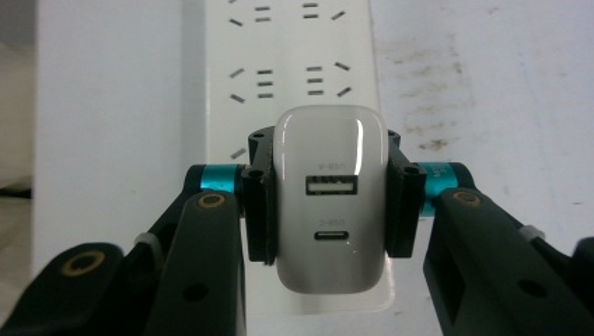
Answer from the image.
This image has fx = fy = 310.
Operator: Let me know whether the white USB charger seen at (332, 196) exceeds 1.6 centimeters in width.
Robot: Yep.
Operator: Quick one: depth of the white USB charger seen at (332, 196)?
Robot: About 9.2 centimeters.
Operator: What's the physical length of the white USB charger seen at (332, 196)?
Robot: About 5.9 centimeters.
